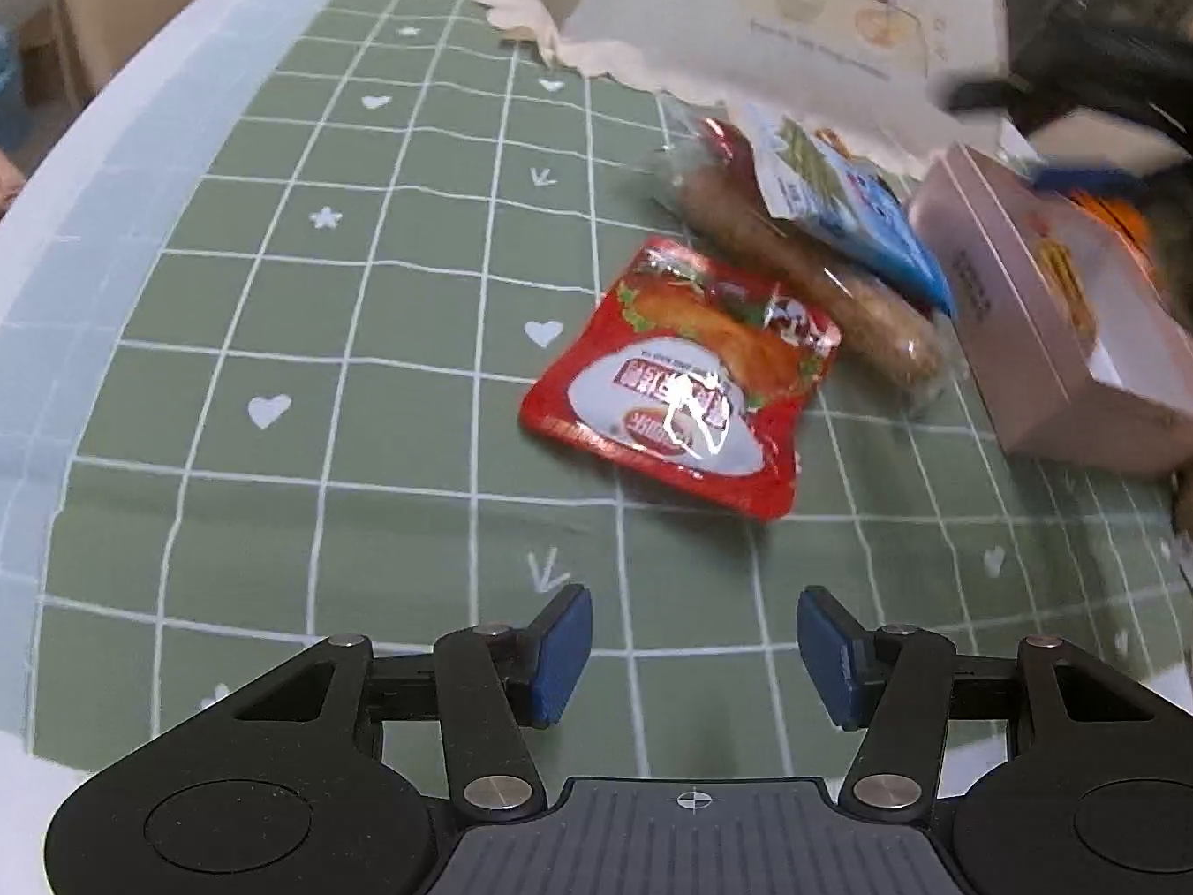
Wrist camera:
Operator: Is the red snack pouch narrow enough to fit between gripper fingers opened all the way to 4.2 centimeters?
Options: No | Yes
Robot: No
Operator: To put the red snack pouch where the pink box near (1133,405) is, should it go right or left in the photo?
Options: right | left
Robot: right
